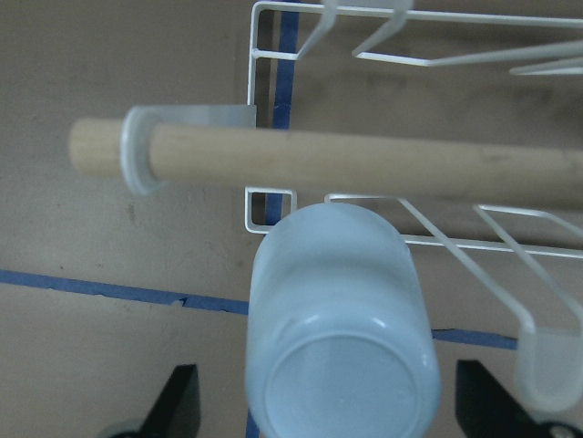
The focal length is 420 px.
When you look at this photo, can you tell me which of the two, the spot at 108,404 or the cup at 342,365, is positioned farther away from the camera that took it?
the spot at 108,404

